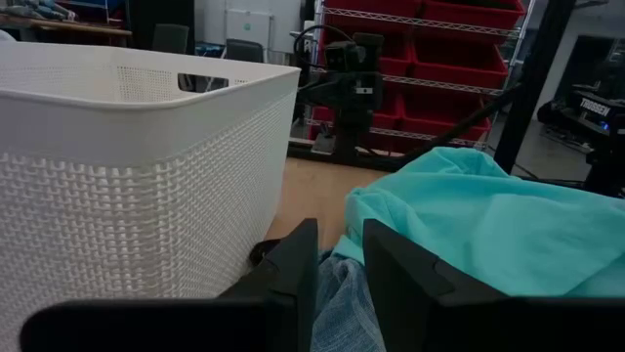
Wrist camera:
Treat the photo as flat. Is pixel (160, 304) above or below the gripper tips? Below.
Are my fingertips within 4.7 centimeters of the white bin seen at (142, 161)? Nope.
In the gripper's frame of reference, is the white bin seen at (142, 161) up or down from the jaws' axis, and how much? Up 2.2 centimeters.
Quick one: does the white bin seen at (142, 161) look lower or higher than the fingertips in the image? Higher.
